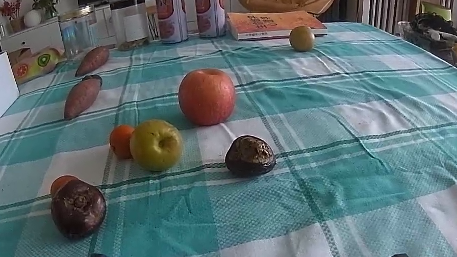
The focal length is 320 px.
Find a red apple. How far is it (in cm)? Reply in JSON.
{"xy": [207, 90], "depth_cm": 33.1}
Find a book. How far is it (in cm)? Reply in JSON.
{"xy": [244, 25], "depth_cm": 64.5}
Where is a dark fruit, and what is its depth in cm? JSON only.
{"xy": [77, 205], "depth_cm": 22.2}
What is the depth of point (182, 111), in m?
0.353
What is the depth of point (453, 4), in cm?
227.4
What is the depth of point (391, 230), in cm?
22.2
